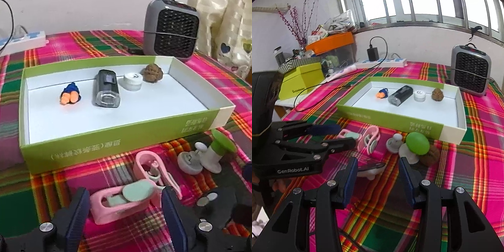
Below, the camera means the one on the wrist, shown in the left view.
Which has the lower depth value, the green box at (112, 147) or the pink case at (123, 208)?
pink case
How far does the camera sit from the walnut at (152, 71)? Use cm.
25.7
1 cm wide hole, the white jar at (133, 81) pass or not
no
